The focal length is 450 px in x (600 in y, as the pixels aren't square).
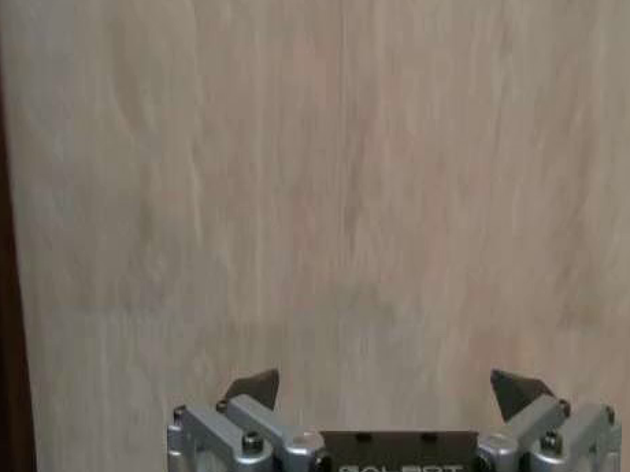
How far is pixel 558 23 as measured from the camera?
300mm

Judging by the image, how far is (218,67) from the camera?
1.081 feet

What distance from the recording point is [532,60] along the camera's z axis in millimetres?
305

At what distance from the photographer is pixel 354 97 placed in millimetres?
322

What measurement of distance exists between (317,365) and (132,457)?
0.161 m

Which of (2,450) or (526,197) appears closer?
(526,197)

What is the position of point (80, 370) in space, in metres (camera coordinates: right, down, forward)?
(-0.181, 0.079, 0.372)

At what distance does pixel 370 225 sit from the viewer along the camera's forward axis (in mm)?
332

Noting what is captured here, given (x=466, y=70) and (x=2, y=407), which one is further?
(x=2, y=407)

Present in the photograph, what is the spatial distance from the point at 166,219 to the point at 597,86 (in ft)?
1.067

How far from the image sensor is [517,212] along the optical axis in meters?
0.319

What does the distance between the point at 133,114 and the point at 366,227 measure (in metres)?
0.180

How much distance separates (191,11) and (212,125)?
0.198 ft

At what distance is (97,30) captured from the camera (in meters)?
0.335

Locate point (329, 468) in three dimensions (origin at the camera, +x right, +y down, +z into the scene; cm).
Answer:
(0.5, 5.0, 12.9)

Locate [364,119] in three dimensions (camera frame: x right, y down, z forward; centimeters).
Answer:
(3.8, -6.3, 32.3)

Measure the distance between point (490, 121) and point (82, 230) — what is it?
0.309 metres

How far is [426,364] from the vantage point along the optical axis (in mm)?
341

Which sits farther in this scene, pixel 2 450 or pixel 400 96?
pixel 2 450

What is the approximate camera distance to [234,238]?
0.344 m

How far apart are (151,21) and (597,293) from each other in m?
0.362
